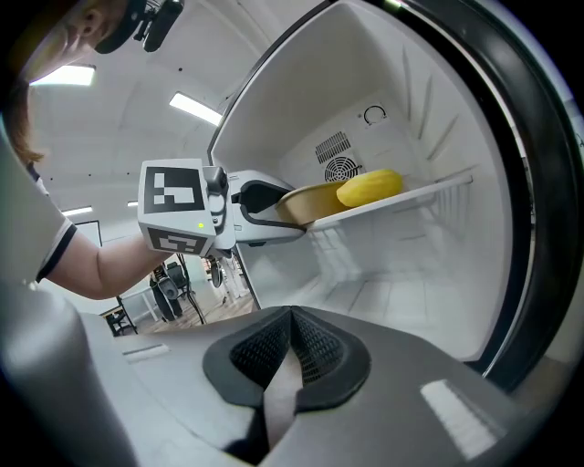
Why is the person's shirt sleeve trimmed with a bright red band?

The band on the sleeve is dark, not bright red.

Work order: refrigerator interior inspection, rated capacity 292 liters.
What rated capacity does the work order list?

292 liters

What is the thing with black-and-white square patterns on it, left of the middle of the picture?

A hand-held gripper with markers

Which is closest to the camera between the point at (195, 175) and the container @ (310, 202)?

the point at (195, 175)

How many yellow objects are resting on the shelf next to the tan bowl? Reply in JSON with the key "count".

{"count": 1}

